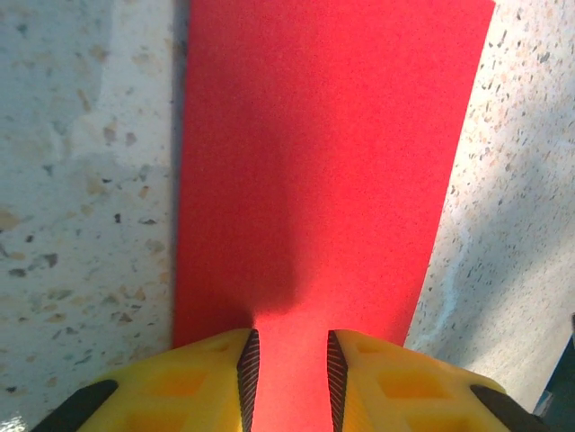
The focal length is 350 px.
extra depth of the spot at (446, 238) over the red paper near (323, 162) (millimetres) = 56
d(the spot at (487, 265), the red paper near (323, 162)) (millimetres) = 140
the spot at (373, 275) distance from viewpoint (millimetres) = 114
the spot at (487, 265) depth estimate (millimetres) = 181
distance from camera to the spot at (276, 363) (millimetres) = 101
